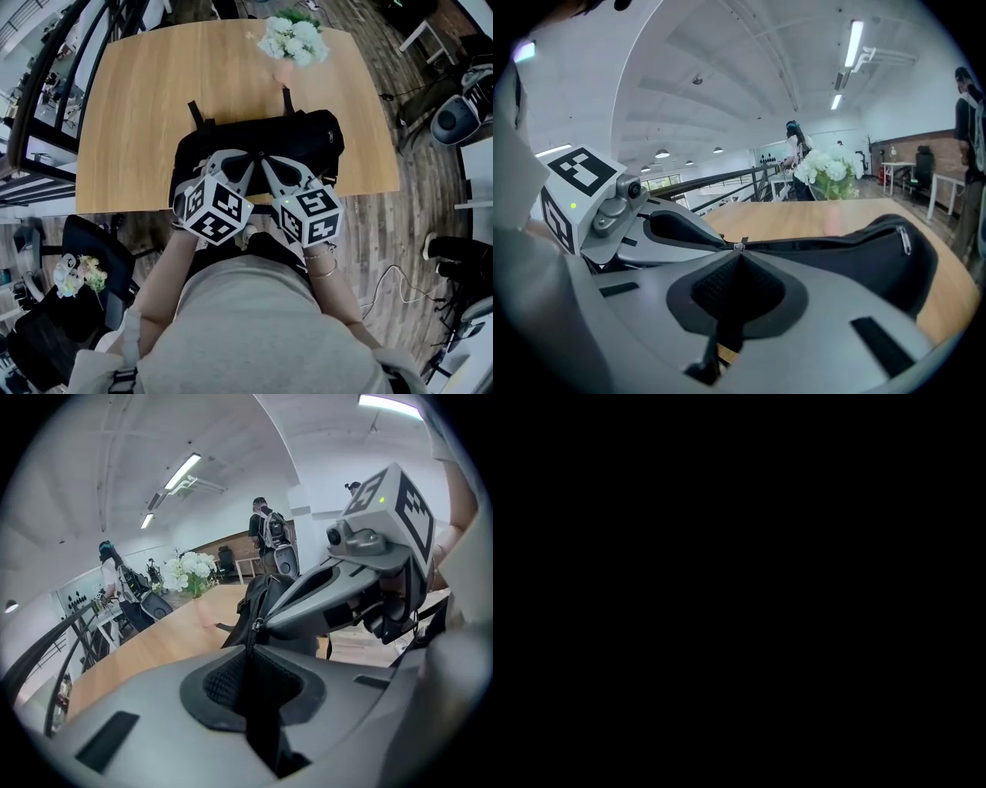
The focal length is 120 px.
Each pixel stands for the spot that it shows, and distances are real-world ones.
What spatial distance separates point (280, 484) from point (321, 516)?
1.21 meters

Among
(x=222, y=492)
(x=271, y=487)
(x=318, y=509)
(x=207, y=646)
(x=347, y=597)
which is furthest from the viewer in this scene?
(x=222, y=492)

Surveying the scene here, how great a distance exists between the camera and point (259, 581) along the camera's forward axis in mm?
284

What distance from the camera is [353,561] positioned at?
0.08 metres

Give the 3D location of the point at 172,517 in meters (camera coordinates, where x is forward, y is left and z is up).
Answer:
(3.874, 3.090, 2.964)

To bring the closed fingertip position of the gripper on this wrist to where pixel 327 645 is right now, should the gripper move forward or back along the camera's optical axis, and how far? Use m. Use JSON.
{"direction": "forward", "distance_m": 0.145}

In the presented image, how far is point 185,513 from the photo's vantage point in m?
3.50

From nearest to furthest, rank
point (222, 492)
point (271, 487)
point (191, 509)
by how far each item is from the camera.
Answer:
point (271, 487), point (222, 492), point (191, 509)

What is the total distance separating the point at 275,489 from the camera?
216.9 cm

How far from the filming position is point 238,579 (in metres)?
3.54

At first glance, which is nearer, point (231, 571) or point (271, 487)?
point (271, 487)

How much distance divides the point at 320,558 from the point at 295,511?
117.4cm

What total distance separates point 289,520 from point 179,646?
3004mm

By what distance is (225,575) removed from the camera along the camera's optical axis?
3.73 metres

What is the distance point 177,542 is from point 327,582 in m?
5.52

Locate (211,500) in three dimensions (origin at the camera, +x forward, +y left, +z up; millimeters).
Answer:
(2933, 1073, 2708)

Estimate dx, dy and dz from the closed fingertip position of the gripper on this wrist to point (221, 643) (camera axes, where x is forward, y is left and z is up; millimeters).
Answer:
(239, 89, -118)

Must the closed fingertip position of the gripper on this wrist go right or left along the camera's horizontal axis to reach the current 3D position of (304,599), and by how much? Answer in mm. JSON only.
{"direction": "right", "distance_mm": 41}

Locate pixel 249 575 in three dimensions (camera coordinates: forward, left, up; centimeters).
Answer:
(348.6, -6.9, 43.9)

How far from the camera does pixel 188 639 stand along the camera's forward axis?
1.272 feet

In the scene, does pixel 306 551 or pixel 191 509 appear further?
pixel 191 509

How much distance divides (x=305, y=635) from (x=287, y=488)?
10.365 feet

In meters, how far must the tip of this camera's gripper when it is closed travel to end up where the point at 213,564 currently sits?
0.31

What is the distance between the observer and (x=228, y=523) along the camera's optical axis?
306.7 centimetres

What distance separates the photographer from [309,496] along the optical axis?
182.2 cm

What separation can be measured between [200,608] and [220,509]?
357.8 cm

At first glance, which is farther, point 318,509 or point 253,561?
point 253,561
